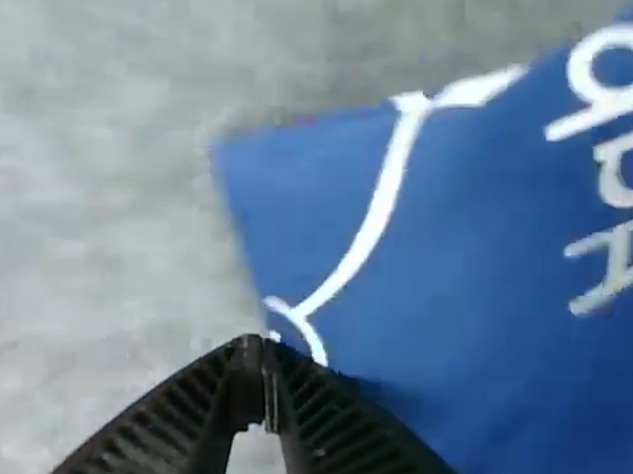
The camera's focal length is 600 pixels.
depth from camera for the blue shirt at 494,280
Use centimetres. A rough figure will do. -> about 12 cm
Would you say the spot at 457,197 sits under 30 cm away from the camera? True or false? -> true
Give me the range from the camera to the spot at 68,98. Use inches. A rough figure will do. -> about 4 in
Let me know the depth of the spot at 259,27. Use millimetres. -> about 111 mm
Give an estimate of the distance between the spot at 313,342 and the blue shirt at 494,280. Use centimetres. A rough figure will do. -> about 4 cm
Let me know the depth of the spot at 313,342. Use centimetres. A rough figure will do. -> about 12 cm
